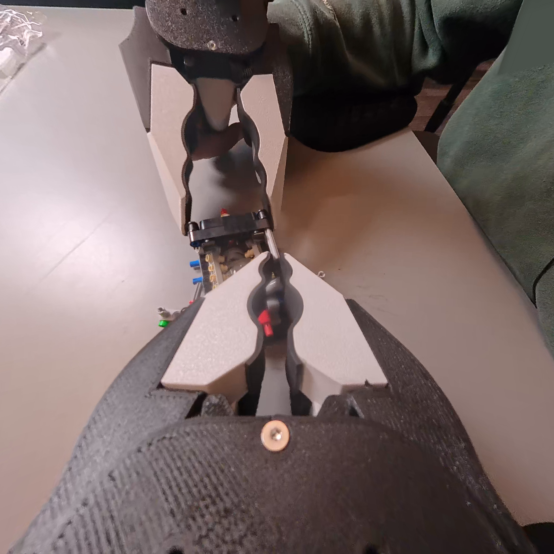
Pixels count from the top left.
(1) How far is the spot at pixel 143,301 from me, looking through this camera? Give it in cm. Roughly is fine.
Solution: ~18cm
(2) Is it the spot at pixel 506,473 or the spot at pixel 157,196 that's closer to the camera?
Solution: the spot at pixel 506,473
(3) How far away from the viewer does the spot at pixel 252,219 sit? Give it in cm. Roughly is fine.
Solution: ~16cm
